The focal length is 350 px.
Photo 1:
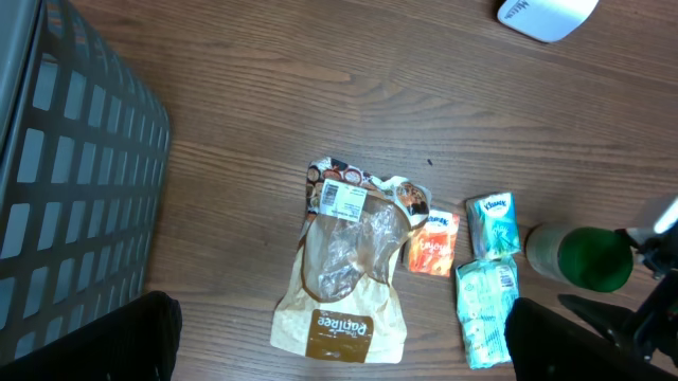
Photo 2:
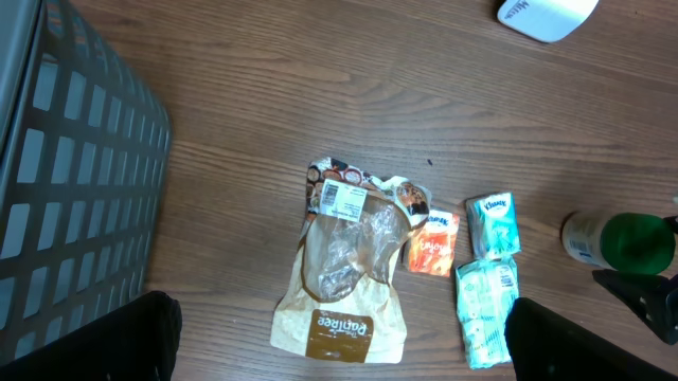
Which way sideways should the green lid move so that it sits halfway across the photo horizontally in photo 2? left
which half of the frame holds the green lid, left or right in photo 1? right
